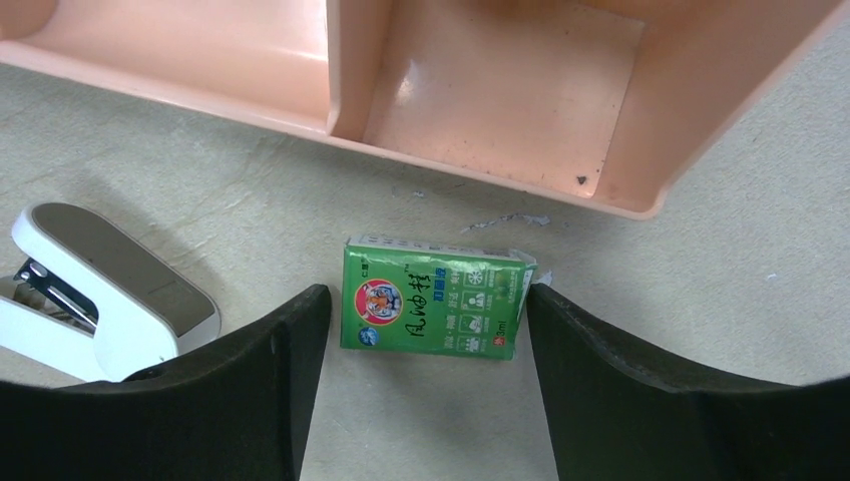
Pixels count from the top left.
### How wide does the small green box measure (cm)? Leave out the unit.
3.4

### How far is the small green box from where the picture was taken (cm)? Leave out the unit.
13.4

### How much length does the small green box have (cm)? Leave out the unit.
5.6

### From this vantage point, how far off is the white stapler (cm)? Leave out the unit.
12.5

